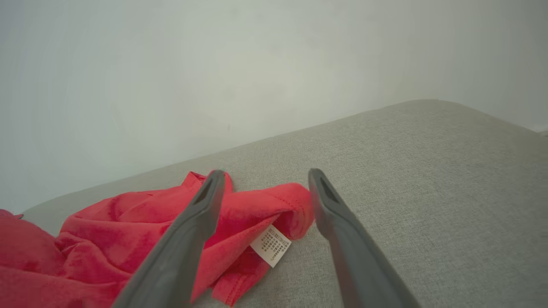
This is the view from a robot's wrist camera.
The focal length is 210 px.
Depth of point (113, 15) from the viewer in metres? Just the number.
0.436
Quick check: how far is point (142, 99) from point (113, 15) in metres? Just the number.
0.186
At what distance from the camera does point (284, 76) appear in metres? Just the number.
0.507
What's the z-distance of point (142, 99) from the camera in metres? Just the number.
0.528
